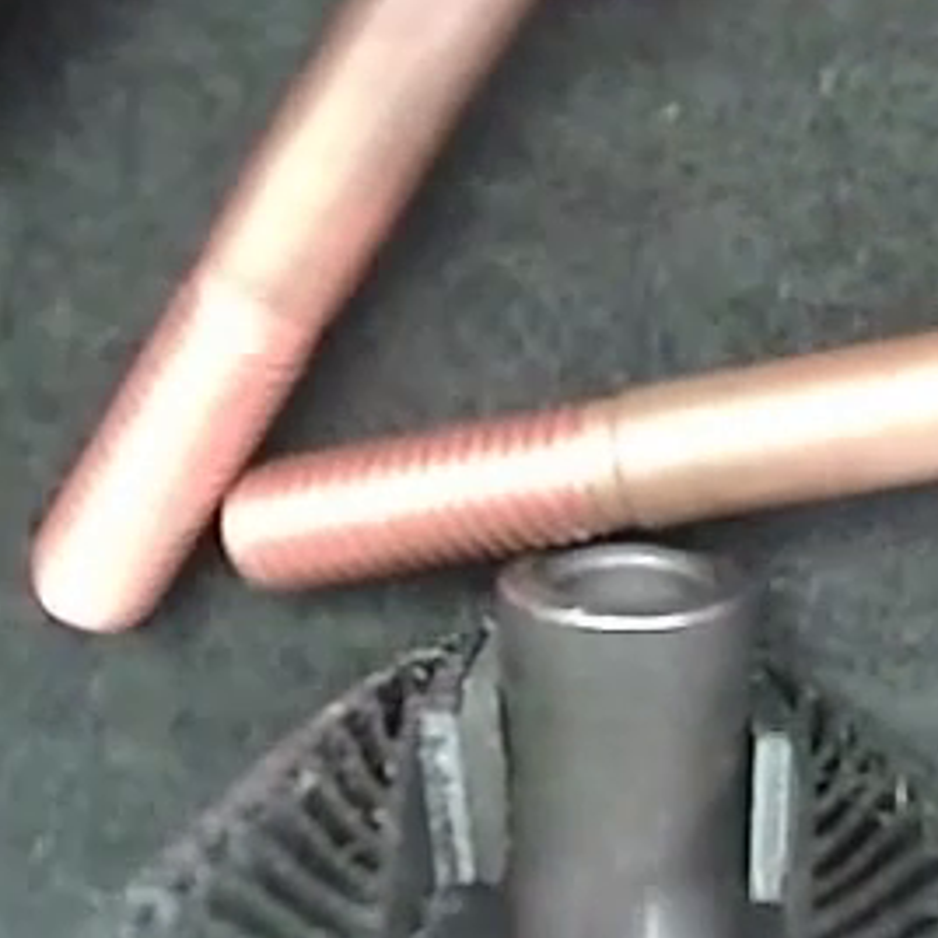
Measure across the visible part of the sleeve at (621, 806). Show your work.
Real span: about 1.6 cm
Opposite edges: (512, 806), (740, 806)
Apparent span = 740 - 512 = 228 px
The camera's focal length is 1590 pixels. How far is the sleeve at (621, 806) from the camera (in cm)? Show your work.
Depth = focal length * real span / apparent span = 1590 * 1.6 / 228 = 11.2 cm
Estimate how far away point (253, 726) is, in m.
0.128
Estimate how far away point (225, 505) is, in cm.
12.0
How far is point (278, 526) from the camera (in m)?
0.118
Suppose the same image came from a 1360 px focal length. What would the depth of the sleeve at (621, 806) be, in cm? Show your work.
Depth = focal length * real span / apparent span = 1360 * 1.6 / 228 = 9.5 cm
